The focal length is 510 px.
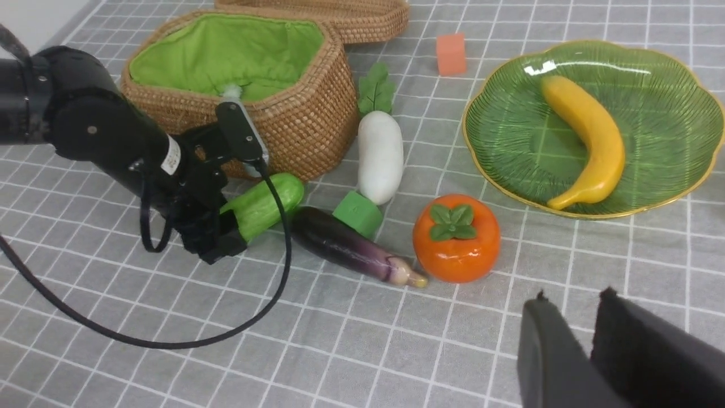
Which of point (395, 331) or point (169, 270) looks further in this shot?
point (169, 270)

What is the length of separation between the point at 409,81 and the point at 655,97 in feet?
0.949

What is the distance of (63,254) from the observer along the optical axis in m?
0.637

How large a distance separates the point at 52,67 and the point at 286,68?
0.343m

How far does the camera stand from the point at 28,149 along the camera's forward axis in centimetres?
78.4

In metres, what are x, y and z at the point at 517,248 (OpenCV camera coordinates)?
(0.141, 0.034, 0.503)

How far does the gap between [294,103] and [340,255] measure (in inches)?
6.46

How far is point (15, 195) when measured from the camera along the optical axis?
727mm

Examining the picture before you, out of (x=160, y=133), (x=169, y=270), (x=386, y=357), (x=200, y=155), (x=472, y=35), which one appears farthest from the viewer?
(x=472, y=35)

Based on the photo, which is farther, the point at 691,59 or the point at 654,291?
the point at 691,59

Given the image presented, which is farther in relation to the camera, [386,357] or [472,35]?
[472,35]

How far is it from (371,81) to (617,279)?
0.352 metres

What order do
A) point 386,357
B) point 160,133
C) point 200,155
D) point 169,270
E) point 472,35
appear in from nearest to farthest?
point 160,133 < point 386,357 < point 200,155 < point 169,270 < point 472,35

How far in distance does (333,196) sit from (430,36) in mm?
296

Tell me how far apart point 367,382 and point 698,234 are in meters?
0.329

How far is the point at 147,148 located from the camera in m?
0.406

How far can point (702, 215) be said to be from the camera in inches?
18.92

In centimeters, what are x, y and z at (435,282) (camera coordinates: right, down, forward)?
(6.0, 6.8, 50.1)

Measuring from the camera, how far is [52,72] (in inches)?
14.05

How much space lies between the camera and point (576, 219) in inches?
19.94

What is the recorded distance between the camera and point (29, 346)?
566 mm

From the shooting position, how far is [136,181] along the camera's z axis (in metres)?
0.421

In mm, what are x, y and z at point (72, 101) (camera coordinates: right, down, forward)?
(-204, -76, 349)
